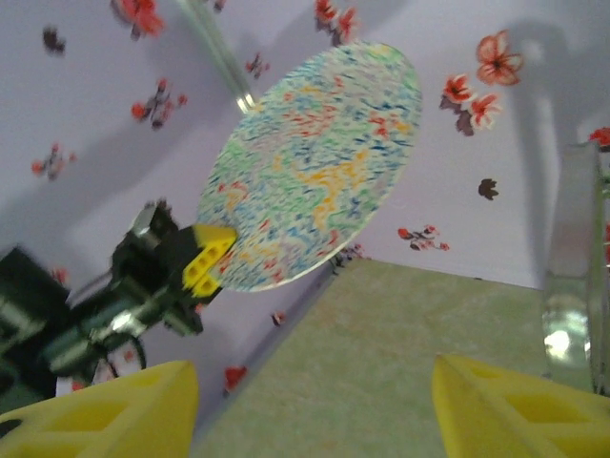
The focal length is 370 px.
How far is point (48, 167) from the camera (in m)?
0.62
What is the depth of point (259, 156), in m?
0.38
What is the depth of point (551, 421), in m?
0.07
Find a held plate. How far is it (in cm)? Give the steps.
Location: (315, 162)
Opposite edges: (211, 274), (406, 58)
Apparent size = √((406 - 211)² + (274 - 58)²) = 291 px
True size ≈ 24.0 cm
Distance = focal length · true size / apparent size = 370 · 24.0 / 291 = 30.5 cm
